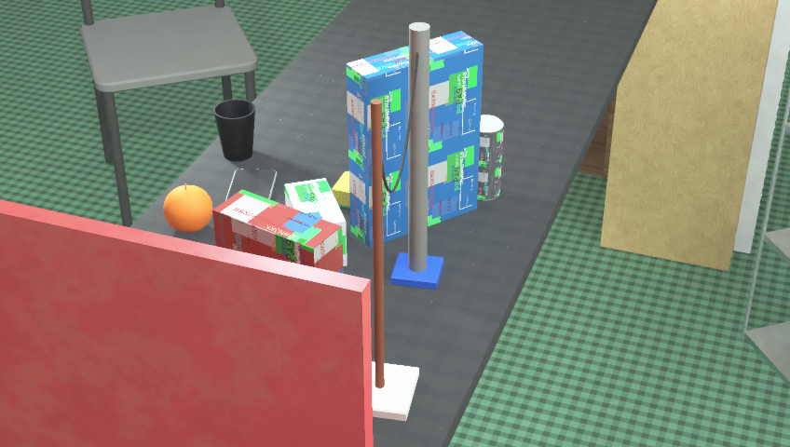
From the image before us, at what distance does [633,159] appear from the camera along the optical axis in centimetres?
322.7

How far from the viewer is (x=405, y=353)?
1.677 m

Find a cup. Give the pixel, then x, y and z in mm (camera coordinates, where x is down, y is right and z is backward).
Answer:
(236, 128), at (-159, -265, -2057)

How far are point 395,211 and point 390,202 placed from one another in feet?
0.070

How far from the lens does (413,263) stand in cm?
180.1

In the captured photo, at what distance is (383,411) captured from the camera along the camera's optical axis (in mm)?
1561

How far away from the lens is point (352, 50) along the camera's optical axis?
96.92 inches

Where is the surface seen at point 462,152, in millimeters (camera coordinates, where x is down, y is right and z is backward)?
(-110, 104, -1899)

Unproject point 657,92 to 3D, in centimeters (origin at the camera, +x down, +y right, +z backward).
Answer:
(-32.9, 65.9, -310.2)

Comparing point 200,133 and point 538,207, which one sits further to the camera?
point 200,133

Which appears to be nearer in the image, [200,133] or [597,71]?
[597,71]

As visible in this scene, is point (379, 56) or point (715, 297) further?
point (715, 297)

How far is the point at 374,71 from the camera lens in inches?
68.67

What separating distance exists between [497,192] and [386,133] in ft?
0.921

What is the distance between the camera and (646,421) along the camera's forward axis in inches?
111.17

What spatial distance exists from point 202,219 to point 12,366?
626 millimetres

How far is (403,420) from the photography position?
61.52 inches

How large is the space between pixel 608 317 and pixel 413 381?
1.626 m
